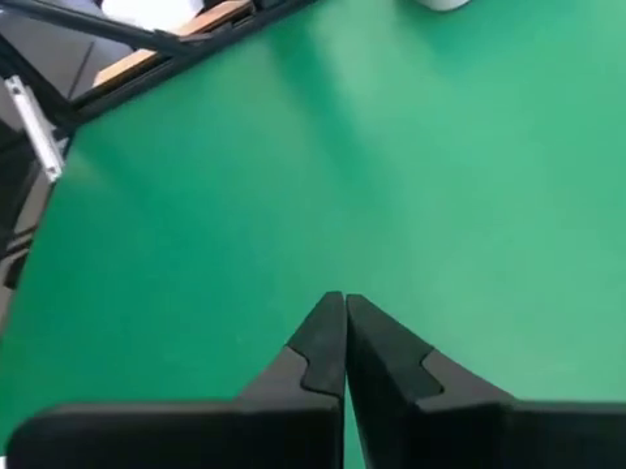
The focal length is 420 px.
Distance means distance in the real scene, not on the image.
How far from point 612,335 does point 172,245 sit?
1.095 feet

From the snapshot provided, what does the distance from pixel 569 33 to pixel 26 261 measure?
0.589 m

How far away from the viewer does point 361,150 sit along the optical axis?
363mm

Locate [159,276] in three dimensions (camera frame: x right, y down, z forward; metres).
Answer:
(-0.136, 0.037, 0.371)

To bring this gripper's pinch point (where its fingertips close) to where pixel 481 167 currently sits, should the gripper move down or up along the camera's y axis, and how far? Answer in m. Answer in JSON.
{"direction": "up", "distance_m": 0.067}

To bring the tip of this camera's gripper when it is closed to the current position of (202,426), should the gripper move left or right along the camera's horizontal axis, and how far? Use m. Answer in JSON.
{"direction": "left", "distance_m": 0.018}

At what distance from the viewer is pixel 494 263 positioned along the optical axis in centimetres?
25.8

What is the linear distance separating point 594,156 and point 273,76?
35.2 cm

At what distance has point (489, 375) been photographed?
8.75 inches

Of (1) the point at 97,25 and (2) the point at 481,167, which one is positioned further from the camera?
(1) the point at 97,25

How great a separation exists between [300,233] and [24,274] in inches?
13.45

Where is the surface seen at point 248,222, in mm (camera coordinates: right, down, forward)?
(-56, -11, 368)

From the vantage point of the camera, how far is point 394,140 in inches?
14.00

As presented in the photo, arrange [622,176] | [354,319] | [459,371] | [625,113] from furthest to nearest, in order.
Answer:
[625,113] > [622,176] > [354,319] > [459,371]

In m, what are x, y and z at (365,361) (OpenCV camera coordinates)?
(0.010, 0.024, 0.081)

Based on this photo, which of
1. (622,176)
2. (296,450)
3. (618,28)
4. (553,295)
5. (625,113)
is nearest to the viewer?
(296,450)

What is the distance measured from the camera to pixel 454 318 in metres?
0.247

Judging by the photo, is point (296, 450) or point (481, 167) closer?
point (296, 450)

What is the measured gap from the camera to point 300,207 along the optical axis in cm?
35.2

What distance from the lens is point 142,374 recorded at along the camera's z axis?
314 millimetres

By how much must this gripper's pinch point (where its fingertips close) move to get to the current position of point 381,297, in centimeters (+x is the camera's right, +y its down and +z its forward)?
(3.5, 2.2, 16.5)

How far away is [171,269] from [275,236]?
10.2 cm

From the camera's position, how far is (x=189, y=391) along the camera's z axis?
0.947 ft

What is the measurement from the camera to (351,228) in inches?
12.49

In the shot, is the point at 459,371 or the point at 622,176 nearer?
the point at 459,371

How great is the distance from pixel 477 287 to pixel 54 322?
37.2 cm

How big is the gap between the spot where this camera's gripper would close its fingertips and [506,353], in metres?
0.156
